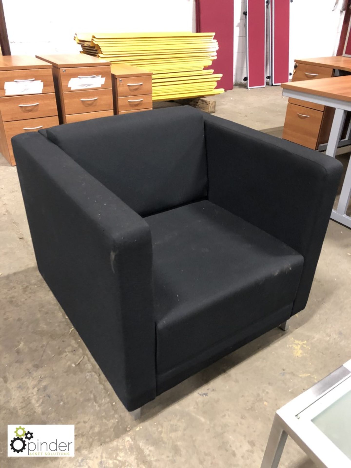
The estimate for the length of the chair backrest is 0.56 metres.
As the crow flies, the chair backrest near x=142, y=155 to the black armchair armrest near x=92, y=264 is 0.56 metres.
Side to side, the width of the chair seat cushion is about 0.52 metres.
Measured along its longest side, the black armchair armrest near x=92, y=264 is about 0.77 metres.
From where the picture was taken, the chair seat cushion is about 1.66 metres away.
